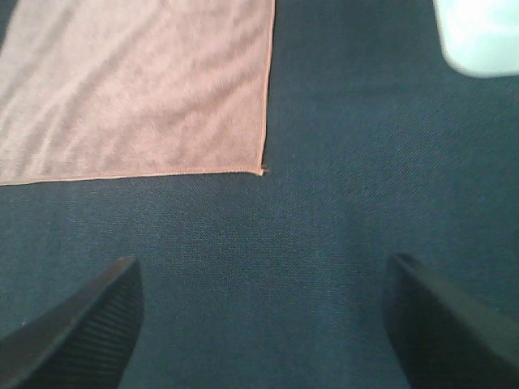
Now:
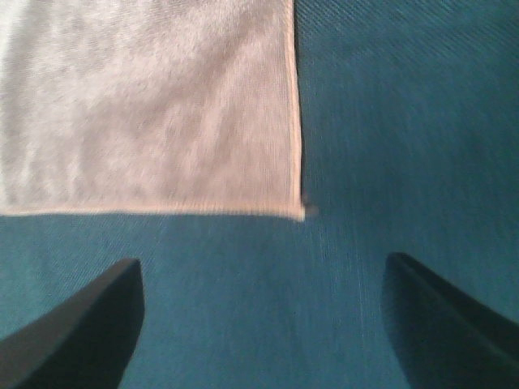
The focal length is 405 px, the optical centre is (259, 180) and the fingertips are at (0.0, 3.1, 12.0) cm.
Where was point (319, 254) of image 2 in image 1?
[269, 198]
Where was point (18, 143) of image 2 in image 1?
[67, 135]
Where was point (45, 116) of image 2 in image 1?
[95, 119]
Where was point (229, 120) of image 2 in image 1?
[224, 123]
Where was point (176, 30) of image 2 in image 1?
[201, 78]
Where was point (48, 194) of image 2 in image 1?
[78, 168]
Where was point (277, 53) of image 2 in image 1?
[258, 92]
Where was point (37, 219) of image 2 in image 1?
[62, 186]
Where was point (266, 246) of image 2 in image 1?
[235, 197]
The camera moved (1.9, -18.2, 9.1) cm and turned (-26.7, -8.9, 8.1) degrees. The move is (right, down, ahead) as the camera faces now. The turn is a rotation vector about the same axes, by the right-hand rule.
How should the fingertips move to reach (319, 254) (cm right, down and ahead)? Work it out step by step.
Same point in image 1: (269, 198)
Lens distortion: small
Corrected for the turn = (269, 198) rotated by (26.7, 8.9, -8.1) degrees = (326, -10)
Shift in y = -10 − 254 = -264 px
Pixels from centre = -10 − 180 = -190 px
Depth = (focal length × move down − pixels from centre × move ahead) ÷ shift = (405 × (-18.2) − (-190) × 9.1) ÷ (-264) = (-7371 − (-1729)) ÷ (-264) = -5642 ÷ (-264) = 21.4 cm
Right of the camera = (x − centre x) × depth ÷ focal length = (319 − 259) × 21.4 ÷ 405 = 3.2 cm
Down from the camera = (y − centre y) × depth ÷ focal length = (254 − 180) × 21.4 ÷ 405 = 3.9 cm
From the fingertips = (right, down, depth) − fingertips = (3.2, 3.9, 21.4) − (0.0, 3.1, 12.0) = (3.2, 0.8, 9.4) cm
Between the fingers? no
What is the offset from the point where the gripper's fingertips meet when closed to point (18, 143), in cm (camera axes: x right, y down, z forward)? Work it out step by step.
Same point in image 1: (67, 135)
Lens distortion: small
Corrected for the turn = (67, 135) rotated by (26.7, 8.9, -8.1) degrees = (98, -44)
Shift in y = -44 − 143 = -187 px
Pixels from centre = -44 − 180 = -224 px
Depth = (focal length × move down − pixels from centre × move ahead) ÷ shift = (405 × (-18.2) − (-224) × 9.1) ÷ (-187) = (-7371 − (-2038.4)) ÷ (-187) = -5332.6 ÷ (-187) = 28.5 cm
Right of the camera ≈ -16.8 cm
Down from the camera ≈ -2.6 cm
From the fingertips = (right, down, depth) − fingertips = (-16.8, -2.6, 28.5) − (0.0, 3.1, 12.0) = (-16.8, -5.7, 16.5) cm
Between the fingers? no
